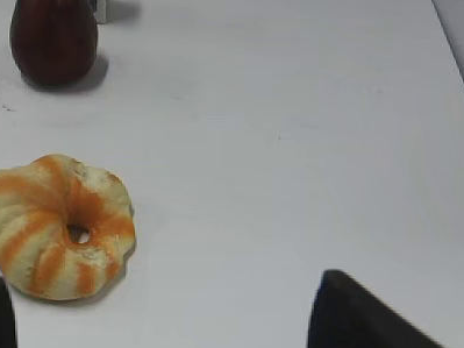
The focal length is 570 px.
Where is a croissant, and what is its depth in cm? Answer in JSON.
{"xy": [56, 242], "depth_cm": 34.6}
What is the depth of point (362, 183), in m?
0.44
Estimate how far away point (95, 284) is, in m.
0.35
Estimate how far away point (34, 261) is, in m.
0.34
